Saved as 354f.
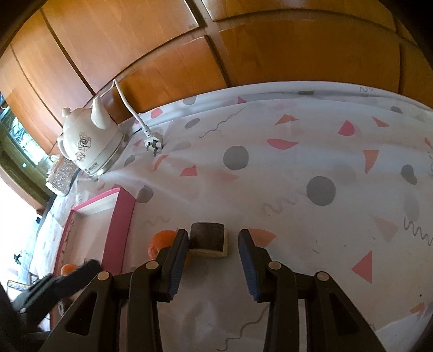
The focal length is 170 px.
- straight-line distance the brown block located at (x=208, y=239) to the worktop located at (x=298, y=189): 9.6 cm
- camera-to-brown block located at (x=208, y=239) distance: 12.0 cm
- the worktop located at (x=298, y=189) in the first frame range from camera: 14.6 cm
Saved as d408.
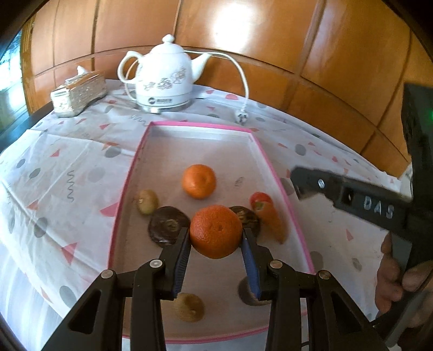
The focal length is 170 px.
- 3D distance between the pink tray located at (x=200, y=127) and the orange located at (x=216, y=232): 22.1 cm
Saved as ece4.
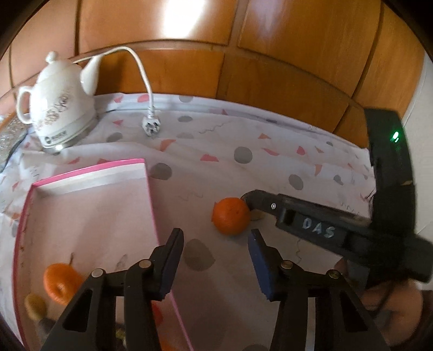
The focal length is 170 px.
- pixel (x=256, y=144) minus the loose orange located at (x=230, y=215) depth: 13.1 cm
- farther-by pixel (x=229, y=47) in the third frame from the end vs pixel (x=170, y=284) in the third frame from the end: 14.5 cm
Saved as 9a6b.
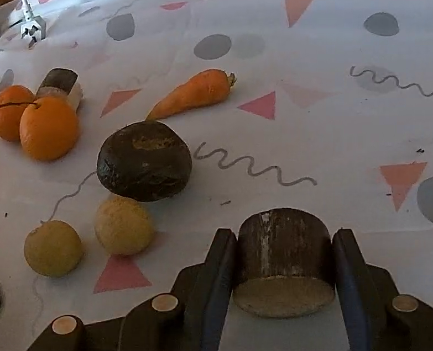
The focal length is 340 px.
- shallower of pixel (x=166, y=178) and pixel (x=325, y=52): Pixel (x=166, y=178)
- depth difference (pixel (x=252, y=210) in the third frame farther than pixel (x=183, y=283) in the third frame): 5.8 cm
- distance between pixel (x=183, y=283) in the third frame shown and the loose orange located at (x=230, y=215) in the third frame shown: 7.8 cm
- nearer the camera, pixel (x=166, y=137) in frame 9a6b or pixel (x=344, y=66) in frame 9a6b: Pixel (x=166, y=137) in frame 9a6b
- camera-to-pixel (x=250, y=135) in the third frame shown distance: 31.0 cm
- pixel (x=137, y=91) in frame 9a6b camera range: 23.4 cm
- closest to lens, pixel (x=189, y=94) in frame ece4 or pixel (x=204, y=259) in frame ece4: Pixel (x=204, y=259) in frame ece4
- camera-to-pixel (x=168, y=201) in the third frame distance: 18.2 cm
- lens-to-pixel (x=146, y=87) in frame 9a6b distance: 23.6 cm
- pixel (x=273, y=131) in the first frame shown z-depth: 19.6 cm
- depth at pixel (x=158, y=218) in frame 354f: 18.2 cm
